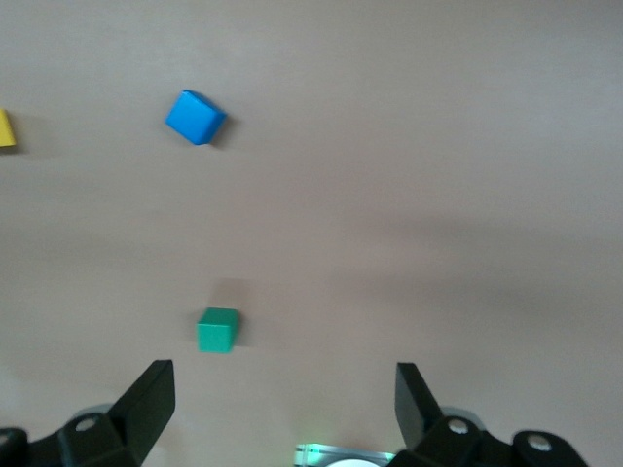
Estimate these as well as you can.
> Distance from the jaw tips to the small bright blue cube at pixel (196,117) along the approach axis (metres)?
around 0.32 m
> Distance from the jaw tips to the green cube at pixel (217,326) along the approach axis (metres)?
around 0.38 m
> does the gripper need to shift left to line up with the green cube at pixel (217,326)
yes
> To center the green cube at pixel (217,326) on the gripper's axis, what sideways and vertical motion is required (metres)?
0.13 m to the left, then 0.12 m down
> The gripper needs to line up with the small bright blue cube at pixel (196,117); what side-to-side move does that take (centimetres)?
13 cm to the left
